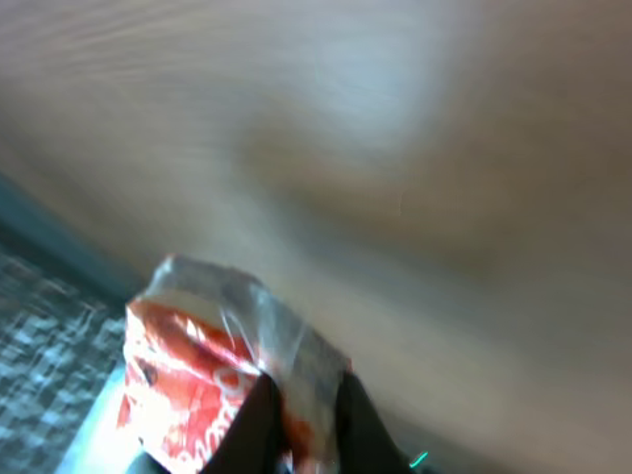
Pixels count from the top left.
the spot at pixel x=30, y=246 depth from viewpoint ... 13 inches
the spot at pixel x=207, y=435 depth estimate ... 3 inches
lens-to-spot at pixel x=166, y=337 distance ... 3 inches
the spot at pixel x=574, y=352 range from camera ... 4 inches
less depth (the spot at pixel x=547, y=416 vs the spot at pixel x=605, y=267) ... the spot at pixel x=605, y=267
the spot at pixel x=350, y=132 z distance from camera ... 3 inches
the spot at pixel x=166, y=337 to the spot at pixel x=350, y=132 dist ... 2 inches
